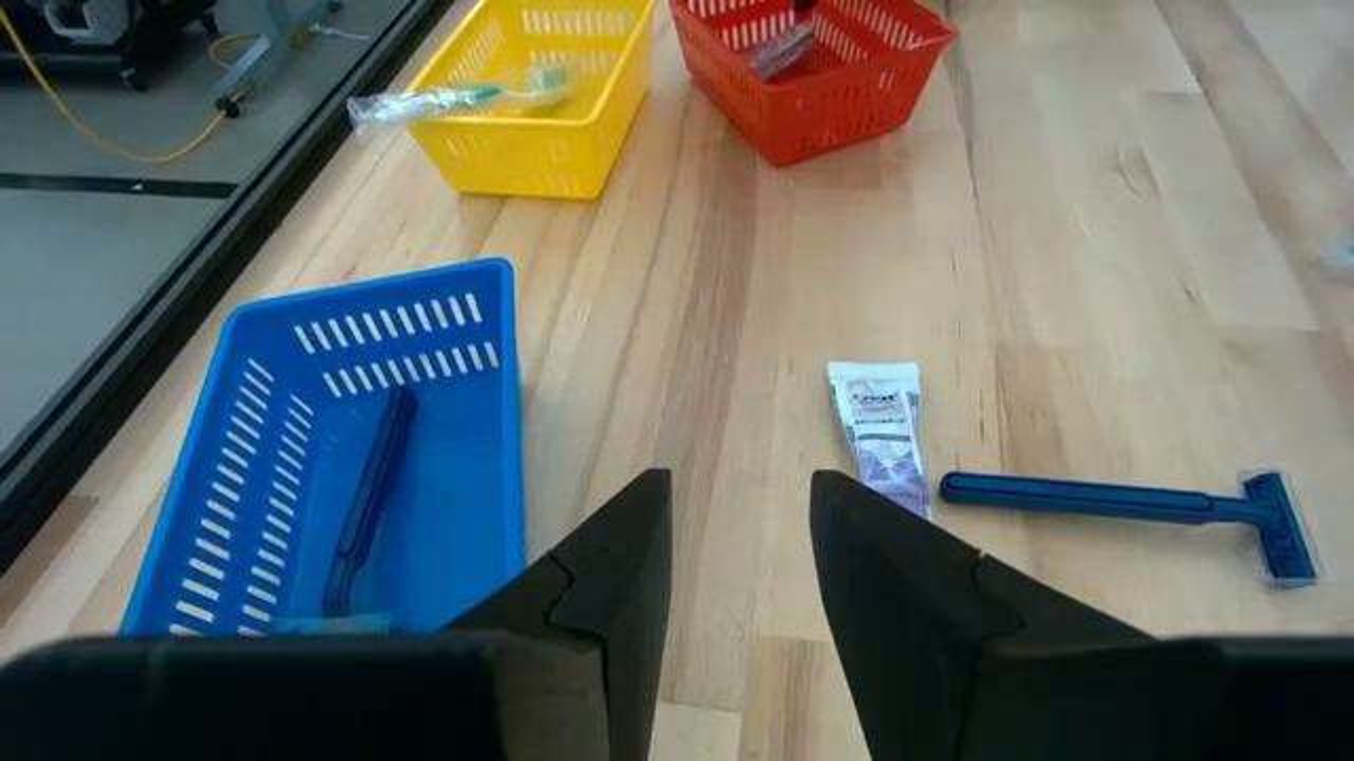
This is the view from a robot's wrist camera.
[request] To move the blue basket @ (320,453) off the picture by the shortest route, should it be slid left or right?
[reply] left
[request] If the frame stays fixed, which way must the picture move to put the blue basket @ (320,453) in the centre, right or left?
[reply] right
